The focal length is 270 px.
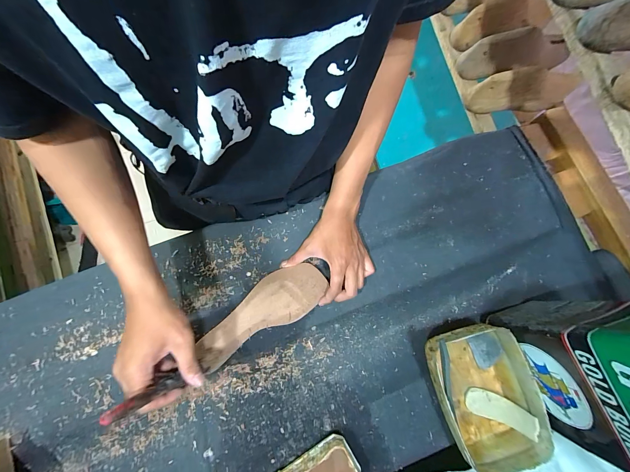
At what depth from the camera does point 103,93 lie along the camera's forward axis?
19.1cm

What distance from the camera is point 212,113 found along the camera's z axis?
215 millimetres

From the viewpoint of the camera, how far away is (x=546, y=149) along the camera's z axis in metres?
0.52

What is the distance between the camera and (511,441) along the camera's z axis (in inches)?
15.53

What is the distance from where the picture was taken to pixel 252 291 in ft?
1.49

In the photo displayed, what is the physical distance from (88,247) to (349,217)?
4.827ft

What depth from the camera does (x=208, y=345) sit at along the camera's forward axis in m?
0.43

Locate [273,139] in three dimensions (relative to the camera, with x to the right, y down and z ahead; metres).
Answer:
(-0.043, -0.102, 0.286)

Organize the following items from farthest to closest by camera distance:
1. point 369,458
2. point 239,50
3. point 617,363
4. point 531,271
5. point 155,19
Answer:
1. point 531,271
2. point 369,458
3. point 617,363
4. point 239,50
5. point 155,19

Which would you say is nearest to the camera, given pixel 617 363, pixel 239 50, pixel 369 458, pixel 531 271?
pixel 239 50

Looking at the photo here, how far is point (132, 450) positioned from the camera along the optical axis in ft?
1.44

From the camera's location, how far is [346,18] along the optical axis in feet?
0.63

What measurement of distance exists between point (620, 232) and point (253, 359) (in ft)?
2.19

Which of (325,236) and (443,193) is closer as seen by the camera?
(325,236)

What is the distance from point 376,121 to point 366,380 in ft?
1.32

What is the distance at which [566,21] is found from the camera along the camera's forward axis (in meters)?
0.37

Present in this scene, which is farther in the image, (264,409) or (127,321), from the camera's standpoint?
(264,409)

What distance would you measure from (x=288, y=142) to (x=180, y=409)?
453mm

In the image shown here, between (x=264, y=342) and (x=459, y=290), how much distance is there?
0.36 meters

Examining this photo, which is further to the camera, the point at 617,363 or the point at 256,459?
the point at 256,459

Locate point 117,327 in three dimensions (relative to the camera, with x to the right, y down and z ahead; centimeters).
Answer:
(-32.4, 15.1, 44.9)

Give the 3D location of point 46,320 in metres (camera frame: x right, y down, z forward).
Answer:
(-0.435, 0.138, 0.443)

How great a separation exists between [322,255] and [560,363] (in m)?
0.32
